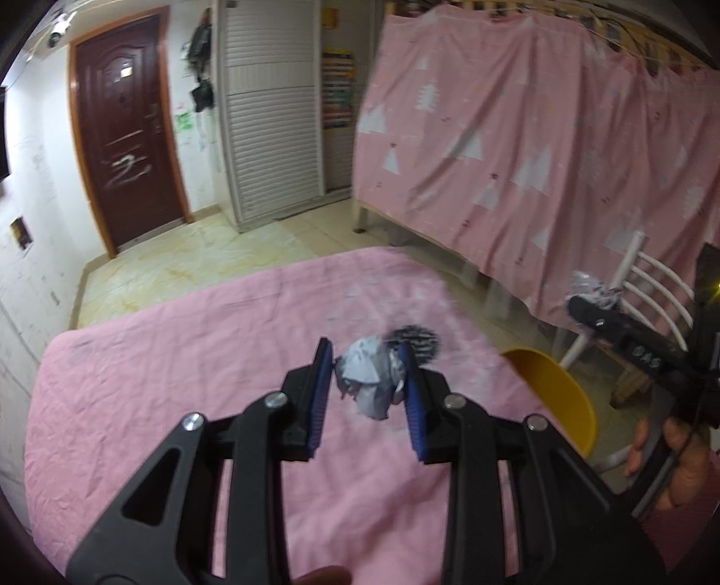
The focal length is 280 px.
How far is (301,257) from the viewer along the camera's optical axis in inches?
66.31

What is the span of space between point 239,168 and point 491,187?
5.134ft

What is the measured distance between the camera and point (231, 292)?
0.300 meters

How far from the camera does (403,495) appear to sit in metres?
0.144

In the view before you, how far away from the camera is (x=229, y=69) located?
1.182 meters

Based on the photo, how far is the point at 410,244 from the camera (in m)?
1.748

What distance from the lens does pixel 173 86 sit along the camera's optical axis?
52.77 inches

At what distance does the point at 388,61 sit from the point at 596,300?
1.659 m

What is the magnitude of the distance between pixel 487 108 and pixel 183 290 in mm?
1886

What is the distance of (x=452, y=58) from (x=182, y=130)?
200.7 cm

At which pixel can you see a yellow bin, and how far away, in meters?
[558,396], 0.350 meters

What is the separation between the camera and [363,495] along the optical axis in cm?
14.4

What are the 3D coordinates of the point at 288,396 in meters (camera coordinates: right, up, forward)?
(-0.023, -0.035, 0.079)

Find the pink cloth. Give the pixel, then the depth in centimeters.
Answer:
(180, 383), 20.5 centimeters

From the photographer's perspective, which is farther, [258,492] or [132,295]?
[132,295]

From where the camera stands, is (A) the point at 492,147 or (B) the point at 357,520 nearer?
(B) the point at 357,520

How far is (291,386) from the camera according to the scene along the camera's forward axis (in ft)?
0.287

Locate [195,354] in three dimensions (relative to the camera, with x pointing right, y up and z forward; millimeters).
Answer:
(-168, -69, 232)

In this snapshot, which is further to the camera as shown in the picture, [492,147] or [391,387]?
[492,147]
